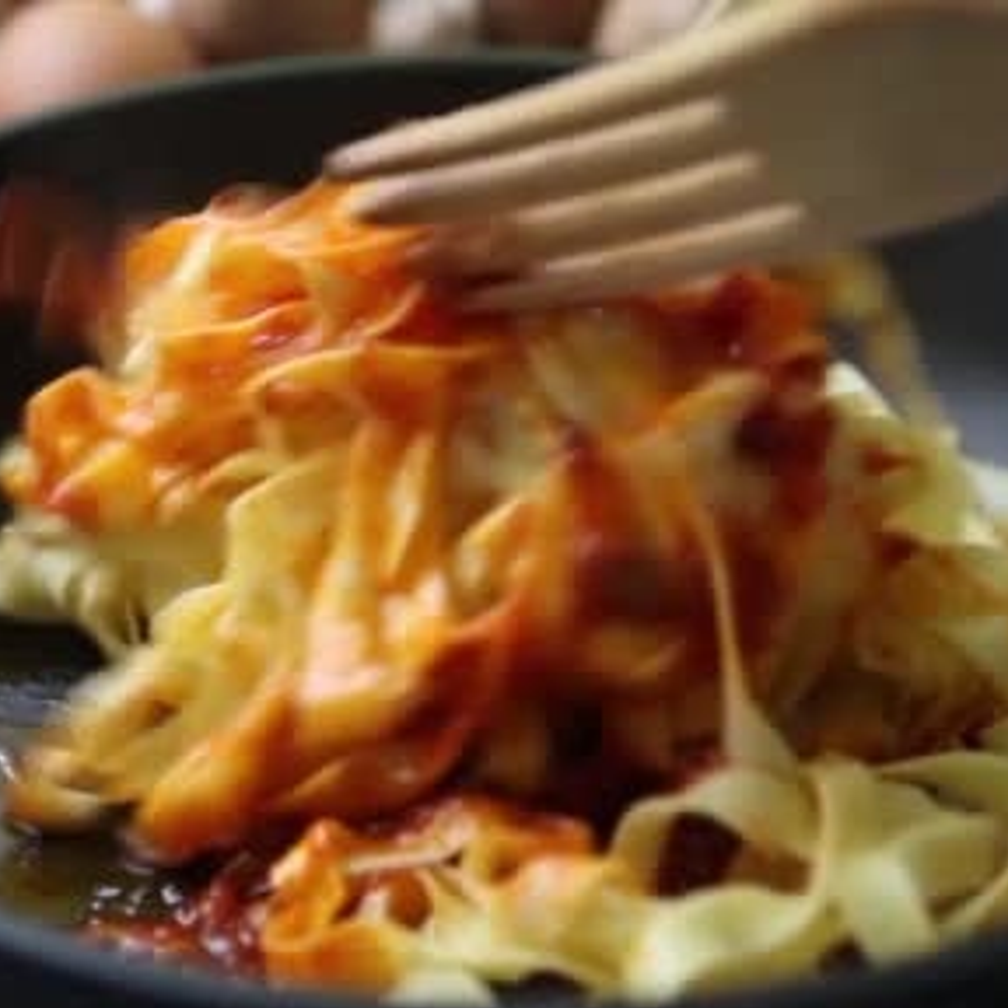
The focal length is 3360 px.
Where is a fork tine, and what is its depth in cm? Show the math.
Pixel: (533, 113)
Endpoints: (327, 173), (726, 43)
Size in pixels = sqrt((726 - 327)^2 + (173 - 43)^2) = 420 px
True size ≈ 5.4 cm
Distance from the camera = focal length * true size / size in pixels = 3360 * 5.4 / 420 = 43.2 cm
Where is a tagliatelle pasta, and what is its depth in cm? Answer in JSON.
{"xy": [575, 628], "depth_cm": 43.8}
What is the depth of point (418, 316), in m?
0.455
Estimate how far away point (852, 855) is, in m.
0.426
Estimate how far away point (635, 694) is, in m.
0.442
